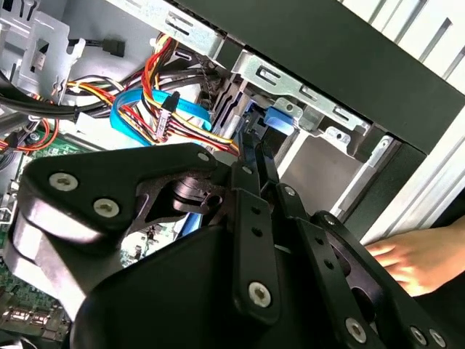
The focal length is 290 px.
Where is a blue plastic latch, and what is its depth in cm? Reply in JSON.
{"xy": [278, 120], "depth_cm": 15.6}
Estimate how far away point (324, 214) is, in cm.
12.6
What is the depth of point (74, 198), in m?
0.07
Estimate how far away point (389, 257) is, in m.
0.38
